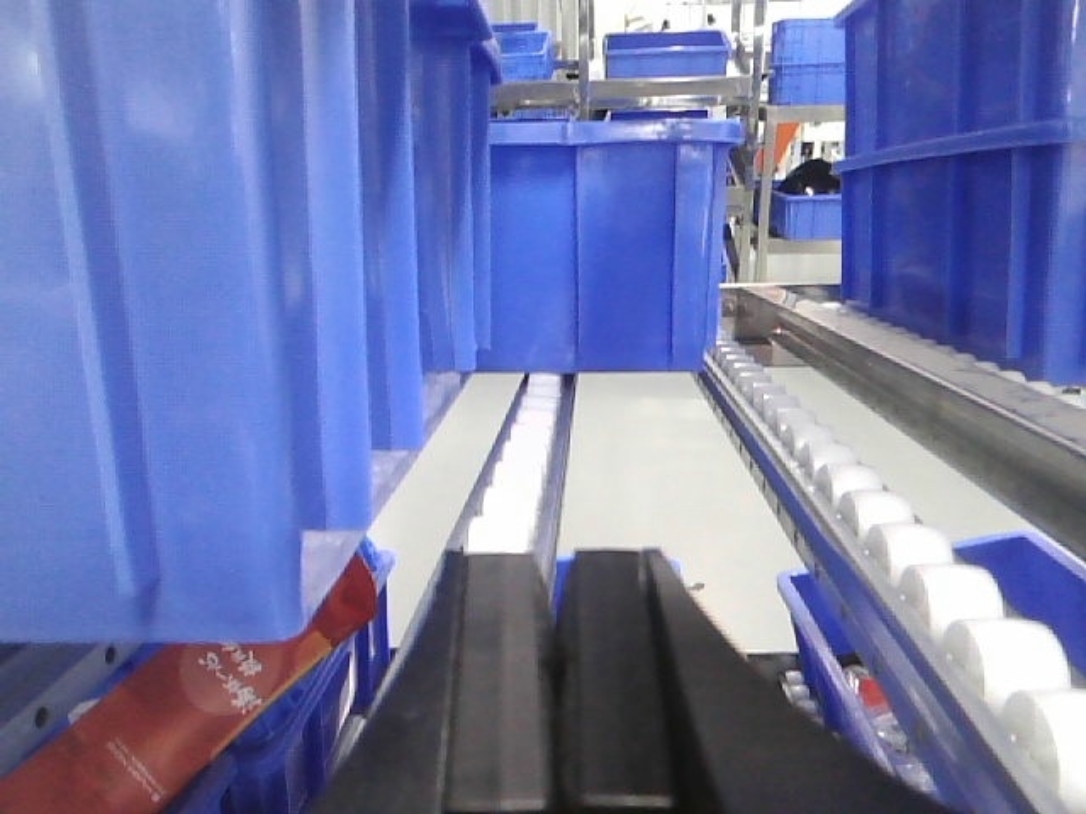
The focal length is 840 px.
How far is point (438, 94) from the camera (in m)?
0.45
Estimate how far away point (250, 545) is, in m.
0.19
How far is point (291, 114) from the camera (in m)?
0.19
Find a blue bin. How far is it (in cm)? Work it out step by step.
Location: (604, 280)
Edges: (605, 369), (616, 123)
Apparent size = √((616 - 605)² + (369 - 123)²) = 246 px
Physical size ≈ 17.1 cm
Depth = focal length · physical size / apparent size = 840 · 17.1 / 246 = 58.4 cm
